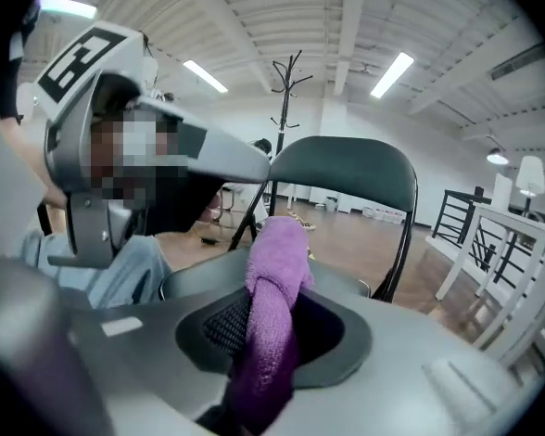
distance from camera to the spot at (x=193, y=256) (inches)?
37.6
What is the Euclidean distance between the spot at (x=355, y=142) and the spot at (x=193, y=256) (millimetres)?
1152
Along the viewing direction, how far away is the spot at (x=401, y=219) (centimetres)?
264.5
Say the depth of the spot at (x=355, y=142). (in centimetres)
32.7
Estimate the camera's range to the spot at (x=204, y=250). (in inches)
41.8
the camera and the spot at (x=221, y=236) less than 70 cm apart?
No
